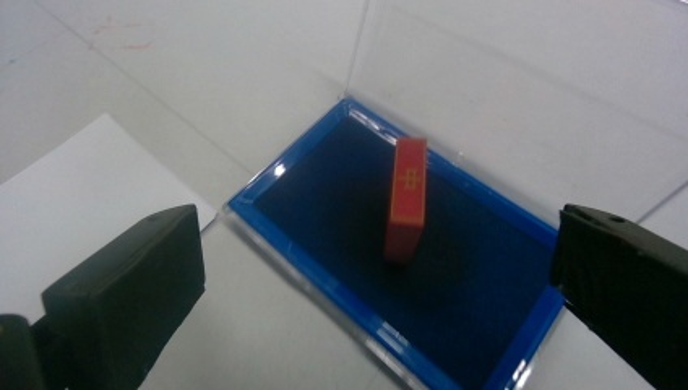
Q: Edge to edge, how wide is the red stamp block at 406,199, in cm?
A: 1.1 centimetres
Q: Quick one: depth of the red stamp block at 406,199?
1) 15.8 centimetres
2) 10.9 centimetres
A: 2
